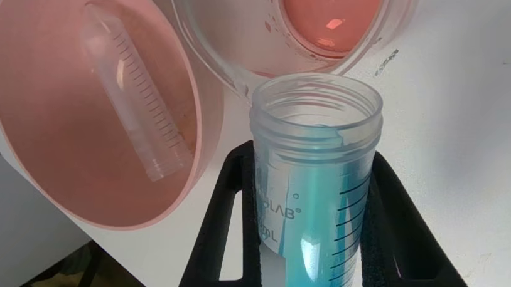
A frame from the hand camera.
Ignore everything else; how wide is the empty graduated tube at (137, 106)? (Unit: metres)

0.028 metres, roughly.

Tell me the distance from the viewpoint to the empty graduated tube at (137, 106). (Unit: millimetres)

Roughly 253 millimetres from the viewpoint.

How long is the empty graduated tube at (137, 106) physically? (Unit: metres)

My estimate is 0.117 metres.

